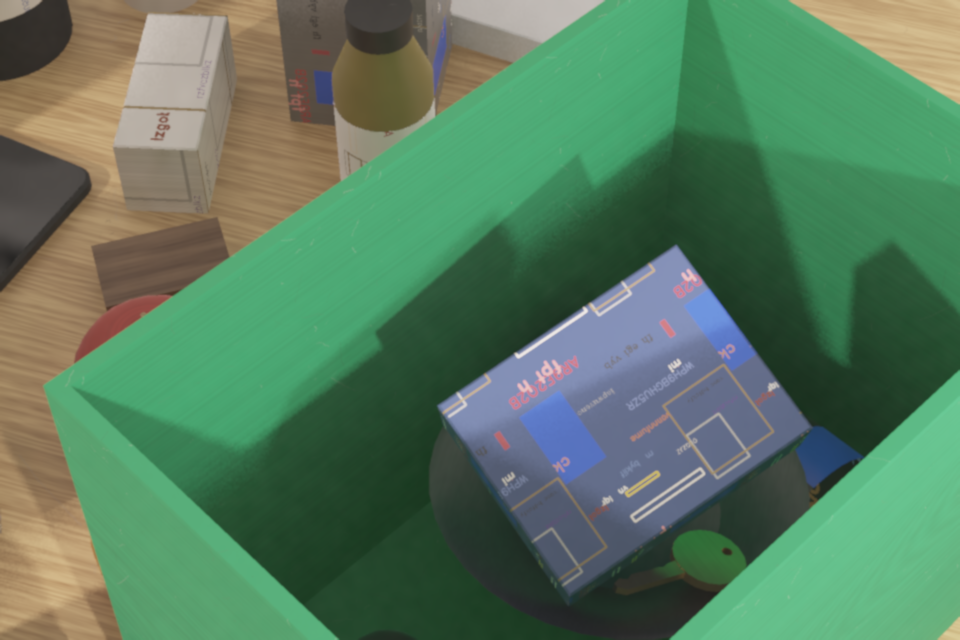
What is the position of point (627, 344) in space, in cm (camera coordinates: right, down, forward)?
(5.0, 0.8, 62.8)

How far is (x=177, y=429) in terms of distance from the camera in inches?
24.50

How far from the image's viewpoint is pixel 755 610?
53.2cm

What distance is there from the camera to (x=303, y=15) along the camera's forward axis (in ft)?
2.92

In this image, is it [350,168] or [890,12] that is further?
[890,12]

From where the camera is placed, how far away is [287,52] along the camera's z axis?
0.91m

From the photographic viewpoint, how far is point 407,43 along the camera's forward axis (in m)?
0.81

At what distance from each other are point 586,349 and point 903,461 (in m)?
0.12

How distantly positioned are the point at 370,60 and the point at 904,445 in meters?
0.35

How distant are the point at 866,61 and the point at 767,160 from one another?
0.272 feet

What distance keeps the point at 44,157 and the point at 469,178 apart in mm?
335

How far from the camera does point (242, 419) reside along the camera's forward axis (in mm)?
648

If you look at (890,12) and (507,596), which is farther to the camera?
(890,12)

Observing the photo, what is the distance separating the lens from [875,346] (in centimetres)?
74.5

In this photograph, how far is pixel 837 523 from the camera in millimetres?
543

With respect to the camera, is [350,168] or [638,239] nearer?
[638,239]

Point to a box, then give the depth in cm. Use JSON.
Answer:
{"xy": [176, 113], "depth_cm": 88.8}

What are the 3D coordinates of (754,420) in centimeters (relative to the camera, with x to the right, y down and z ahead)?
(9.2, 3.4, 62.0)
